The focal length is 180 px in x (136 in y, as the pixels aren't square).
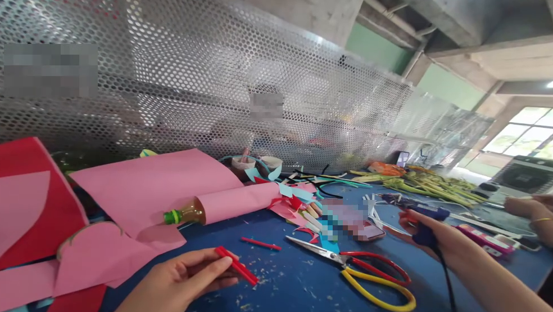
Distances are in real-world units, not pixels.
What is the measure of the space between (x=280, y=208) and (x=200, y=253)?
223 millimetres

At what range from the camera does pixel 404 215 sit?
31.3 cm

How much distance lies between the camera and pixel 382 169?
32.60 inches

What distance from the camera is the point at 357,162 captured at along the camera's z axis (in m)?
0.828

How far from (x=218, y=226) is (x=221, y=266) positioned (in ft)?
0.431

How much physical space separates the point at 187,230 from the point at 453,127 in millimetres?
1452

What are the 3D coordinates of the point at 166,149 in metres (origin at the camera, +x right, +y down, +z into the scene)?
(-0.287, -0.022, 0.471)

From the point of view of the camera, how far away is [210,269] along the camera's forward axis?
169mm

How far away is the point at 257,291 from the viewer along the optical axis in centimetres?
19.7

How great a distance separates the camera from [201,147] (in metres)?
0.624

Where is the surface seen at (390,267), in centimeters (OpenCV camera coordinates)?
(18.8, 24.4, 26.1)

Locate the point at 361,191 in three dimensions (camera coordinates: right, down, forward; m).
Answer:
(0.297, 0.164, 0.602)

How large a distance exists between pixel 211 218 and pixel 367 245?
0.304 m

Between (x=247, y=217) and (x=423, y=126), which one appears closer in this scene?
(x=247, y=217)

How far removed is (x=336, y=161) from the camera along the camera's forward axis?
0.789m

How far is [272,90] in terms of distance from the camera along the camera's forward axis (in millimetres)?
1226

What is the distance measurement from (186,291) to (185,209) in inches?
6.63

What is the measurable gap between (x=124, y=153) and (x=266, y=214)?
0.397 m

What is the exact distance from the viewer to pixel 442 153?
3.741ft

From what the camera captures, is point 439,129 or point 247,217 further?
point 439,129
